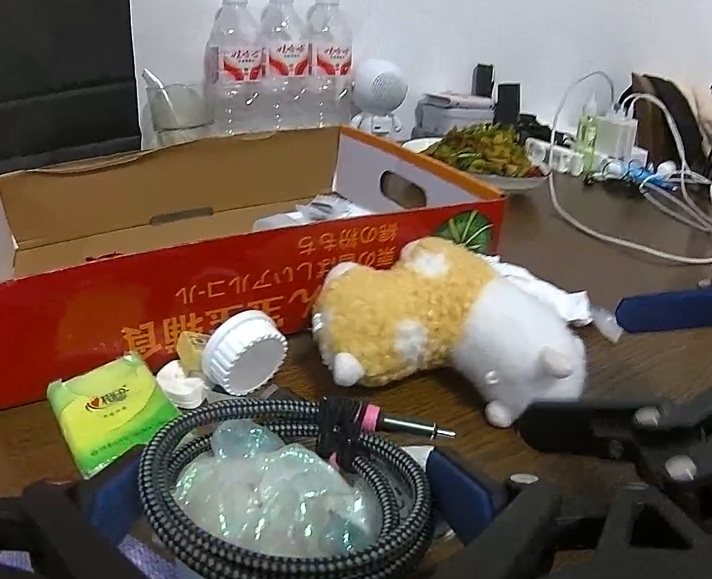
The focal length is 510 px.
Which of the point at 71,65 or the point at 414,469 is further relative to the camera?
the point at 71,65

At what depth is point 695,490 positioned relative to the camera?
92 mm

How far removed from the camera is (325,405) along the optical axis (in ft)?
0.570

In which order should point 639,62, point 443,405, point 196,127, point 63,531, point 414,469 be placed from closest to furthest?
point 63,531 → point 414,469 → point 443,405 → point 196,127 → point 639,62

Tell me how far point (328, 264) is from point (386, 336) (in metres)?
0.060

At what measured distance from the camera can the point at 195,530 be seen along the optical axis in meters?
0.108

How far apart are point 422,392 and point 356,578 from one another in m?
0.158

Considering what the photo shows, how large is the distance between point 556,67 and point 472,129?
1.587ft

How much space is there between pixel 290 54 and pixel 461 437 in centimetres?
54.9

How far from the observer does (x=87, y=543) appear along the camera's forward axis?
6.6 centimetres

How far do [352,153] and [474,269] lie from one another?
10.15 inches

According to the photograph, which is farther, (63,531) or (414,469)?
(414,469)

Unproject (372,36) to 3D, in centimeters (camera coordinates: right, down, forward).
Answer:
(3.3, -38.1, 71.1)

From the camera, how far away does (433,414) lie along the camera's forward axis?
24.4cm

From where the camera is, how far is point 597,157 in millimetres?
733

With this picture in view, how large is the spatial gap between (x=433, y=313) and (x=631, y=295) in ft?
0.770

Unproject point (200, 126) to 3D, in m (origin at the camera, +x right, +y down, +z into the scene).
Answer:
(-0.193, -0.211, 0.613)

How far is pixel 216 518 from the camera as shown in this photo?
0.407 ft

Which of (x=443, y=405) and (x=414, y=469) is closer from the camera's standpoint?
(x=414, y=469)

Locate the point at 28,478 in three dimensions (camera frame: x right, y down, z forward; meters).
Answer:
(-0.142, 0.081, 0.181)

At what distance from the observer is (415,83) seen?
78.4cm

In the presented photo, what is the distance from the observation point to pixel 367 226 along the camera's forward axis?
274 millimetres

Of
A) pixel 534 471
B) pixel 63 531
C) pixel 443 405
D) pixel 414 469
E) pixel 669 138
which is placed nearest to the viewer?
pixel 63 531
